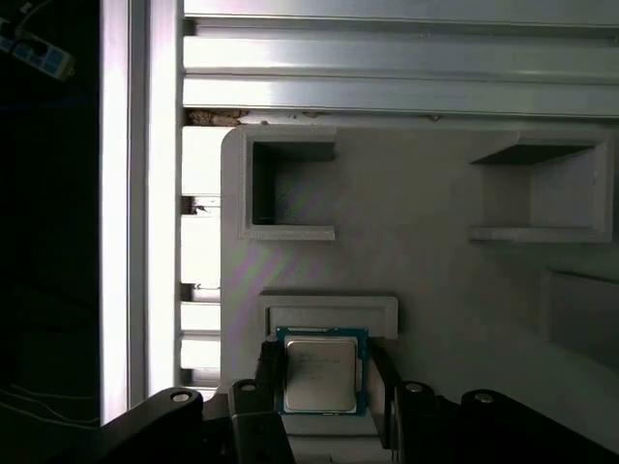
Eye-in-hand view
- how far away is the cpu @ <319, 378> from the camera in this shot
No need to be exact. Write numbers in words.
- six inches
- Give me the range from the camera to the grey holder tray @ <435, 272>. No need to be exact. Write numbers in words.
- seven inches
- Any idea how far the spot at pixel <138, 305> is from the grey holder tray @ <435, 272>? No need to be exact. Write numbers in words.
- five inches
- Which has the larger distance to the camera, the spot at pixel <242, 328> or the spot at pixel <157, 415>?
- the spot at pixel <242, 328>
- Distance of the cpu @ <319, 378> relative to the spot at pixel <157, 415>? No need to be exact. Write numbers in words.
- three inches
- Tell me if the spot at pixel <138, 305> is beyond 20 inches from the camera.
- no
